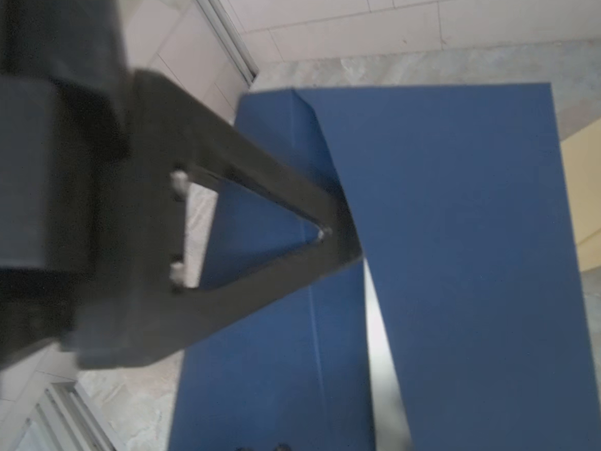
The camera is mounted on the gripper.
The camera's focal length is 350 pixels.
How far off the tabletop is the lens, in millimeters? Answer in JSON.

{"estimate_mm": 398}

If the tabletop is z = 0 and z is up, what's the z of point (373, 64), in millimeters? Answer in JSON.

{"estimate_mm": 0}

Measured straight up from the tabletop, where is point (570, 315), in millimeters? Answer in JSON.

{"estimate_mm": 243}

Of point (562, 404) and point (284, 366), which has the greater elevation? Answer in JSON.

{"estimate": "point (284, 366)"}

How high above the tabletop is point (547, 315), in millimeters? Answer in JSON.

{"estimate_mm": 247}

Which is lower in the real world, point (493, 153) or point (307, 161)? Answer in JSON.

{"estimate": "point (493, 153)"}

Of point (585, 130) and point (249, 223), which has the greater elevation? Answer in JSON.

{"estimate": "point (249, 223)"}

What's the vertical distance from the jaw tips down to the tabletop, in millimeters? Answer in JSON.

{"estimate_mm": 304}

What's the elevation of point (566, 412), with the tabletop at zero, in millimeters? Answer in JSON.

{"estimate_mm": 235}

